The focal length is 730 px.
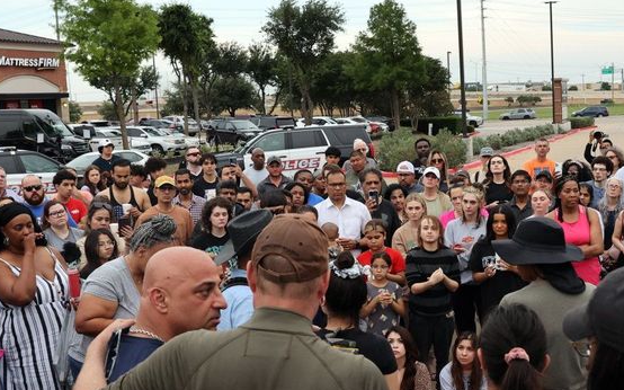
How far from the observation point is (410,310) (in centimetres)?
644

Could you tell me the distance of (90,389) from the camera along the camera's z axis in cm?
228

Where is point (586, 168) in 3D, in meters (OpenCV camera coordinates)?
(3.76, -0.36, 9.73)

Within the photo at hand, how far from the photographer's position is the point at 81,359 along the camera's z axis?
4.71 m

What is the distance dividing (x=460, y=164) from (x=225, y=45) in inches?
1744

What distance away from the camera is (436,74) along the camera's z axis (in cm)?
5897

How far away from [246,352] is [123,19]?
33501 mm

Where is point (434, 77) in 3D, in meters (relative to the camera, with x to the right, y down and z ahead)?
(9.88, -9.53, 58.44)

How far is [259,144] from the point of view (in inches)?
777

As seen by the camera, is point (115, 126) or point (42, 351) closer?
point (42, 351)

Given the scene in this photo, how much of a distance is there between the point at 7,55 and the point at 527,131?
33541 millimetres

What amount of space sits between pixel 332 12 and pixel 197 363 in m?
48.0

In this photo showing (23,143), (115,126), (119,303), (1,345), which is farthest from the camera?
(115,126)

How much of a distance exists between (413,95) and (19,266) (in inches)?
2059

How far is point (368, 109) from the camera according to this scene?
2615 inches

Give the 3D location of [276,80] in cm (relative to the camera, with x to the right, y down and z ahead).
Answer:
(-298, -985, 6373)

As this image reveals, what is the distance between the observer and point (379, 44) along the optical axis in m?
46.6

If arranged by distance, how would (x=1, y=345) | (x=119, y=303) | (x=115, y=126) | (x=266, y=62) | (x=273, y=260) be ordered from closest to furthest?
1. (x=273, y=260)
2. (x=119, y=303)
3. (x=1, y=345)
4. (x=115, y=126)
5. (x=266, y=62)

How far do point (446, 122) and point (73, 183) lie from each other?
112ft

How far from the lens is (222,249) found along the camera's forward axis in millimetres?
5519

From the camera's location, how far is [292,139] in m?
20.0

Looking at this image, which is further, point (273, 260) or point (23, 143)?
point (23, 143)

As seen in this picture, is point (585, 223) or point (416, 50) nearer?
point (585, 223)
